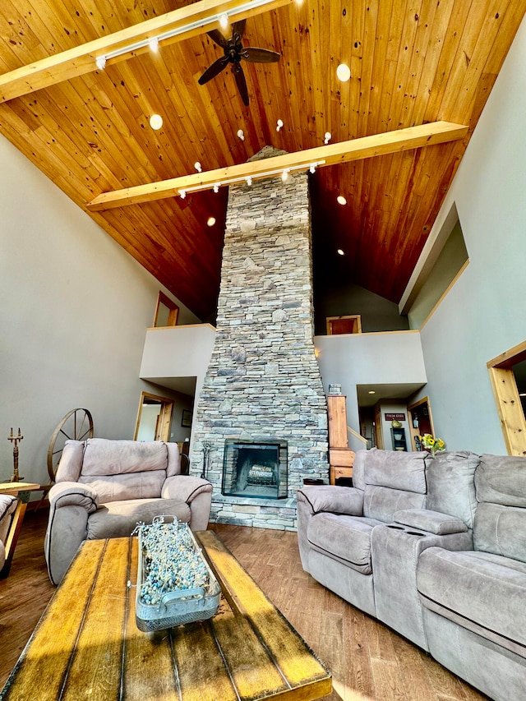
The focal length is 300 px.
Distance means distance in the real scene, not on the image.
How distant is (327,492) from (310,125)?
5.43m

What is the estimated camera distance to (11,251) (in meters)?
3.95

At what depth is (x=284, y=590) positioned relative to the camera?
2.20 m

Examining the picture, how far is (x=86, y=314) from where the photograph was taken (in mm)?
5242

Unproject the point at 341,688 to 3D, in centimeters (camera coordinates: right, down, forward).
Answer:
(34, 147, 132)

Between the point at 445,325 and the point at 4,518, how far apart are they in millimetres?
5476

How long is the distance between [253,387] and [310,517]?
2.43m

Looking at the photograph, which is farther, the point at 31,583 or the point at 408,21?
the point at 408,21

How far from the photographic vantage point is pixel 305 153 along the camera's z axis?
4641 millimetres

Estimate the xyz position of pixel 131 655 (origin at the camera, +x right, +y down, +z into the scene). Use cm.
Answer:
(-42, 96, 95)

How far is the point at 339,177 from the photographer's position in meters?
5.49

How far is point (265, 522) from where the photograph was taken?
3.96 m

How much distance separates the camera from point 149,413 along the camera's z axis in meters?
9.72

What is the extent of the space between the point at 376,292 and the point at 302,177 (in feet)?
12.1

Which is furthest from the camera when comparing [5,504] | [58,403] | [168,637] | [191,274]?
[191,274]

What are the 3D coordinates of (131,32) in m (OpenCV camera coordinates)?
(-1.28, -3.10, 2.96)

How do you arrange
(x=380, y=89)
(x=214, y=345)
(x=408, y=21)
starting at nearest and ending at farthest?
(x=408, y=21)
(x=380, y=89)
(x=214, y=345)

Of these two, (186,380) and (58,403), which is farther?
(186,380)

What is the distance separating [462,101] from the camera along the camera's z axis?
350 cm

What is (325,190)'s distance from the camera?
607 cm

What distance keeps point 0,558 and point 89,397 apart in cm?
368

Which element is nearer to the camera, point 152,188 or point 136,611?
point 136,611

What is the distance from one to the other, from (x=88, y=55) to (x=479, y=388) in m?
5.69
